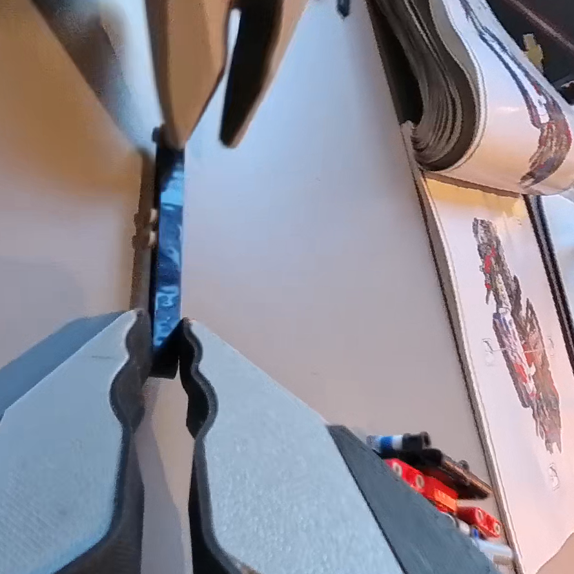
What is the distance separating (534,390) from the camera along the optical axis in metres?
0.399

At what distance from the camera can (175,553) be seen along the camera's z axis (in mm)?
136

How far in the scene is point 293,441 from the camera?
3.61 inches

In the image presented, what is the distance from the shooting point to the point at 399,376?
0.874ft

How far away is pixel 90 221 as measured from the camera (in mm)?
150

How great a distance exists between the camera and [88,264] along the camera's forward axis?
14.4 centimetres

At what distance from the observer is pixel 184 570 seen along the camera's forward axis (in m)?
0.136

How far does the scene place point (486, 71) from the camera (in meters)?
0.337
